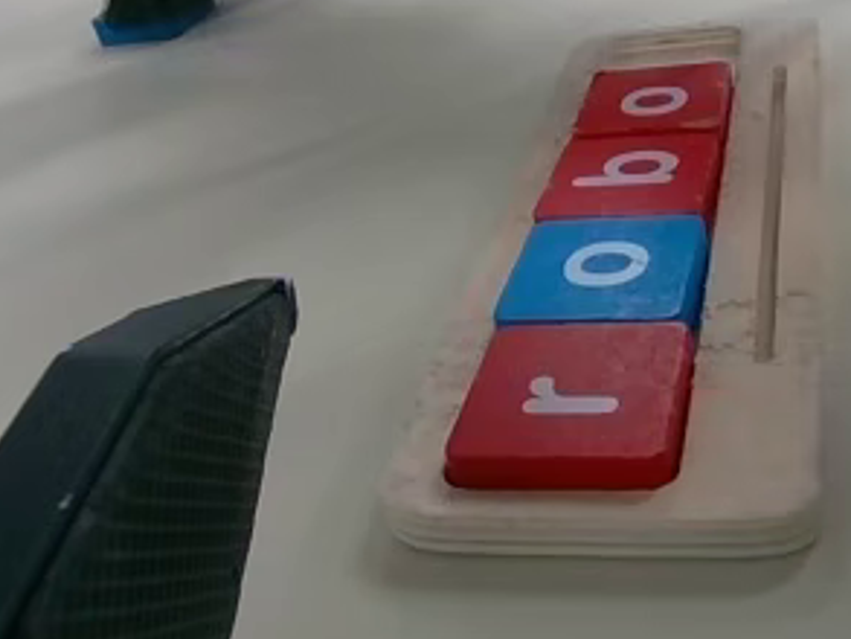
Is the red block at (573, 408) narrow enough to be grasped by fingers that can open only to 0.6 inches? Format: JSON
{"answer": false}
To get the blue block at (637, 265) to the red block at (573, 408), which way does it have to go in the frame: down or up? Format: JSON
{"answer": "down"}
